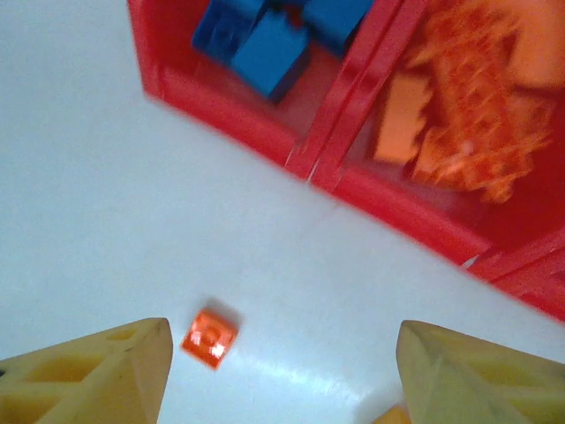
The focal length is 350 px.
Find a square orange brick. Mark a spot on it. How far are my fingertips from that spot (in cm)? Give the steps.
Where the fingertips would meet: at (285, 336), depth ≈ 9.4 cm
Square orange brick: at (210, 336), depth ≈ 24.7 cm
Ahead = object depth − fingertip depth = 24.7 − 9.4 = 15.3 cm
Right of the fingertips ≈ -5.2 cm
Down from the fingertips ≈ 5.5 cm
Distance = √(ahead² + right² + down²) = √(15.3² + (-5.2)² + 5.5²) = 17.1 cm
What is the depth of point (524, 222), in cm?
17.9
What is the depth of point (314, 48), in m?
0.229
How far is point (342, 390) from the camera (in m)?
0.249
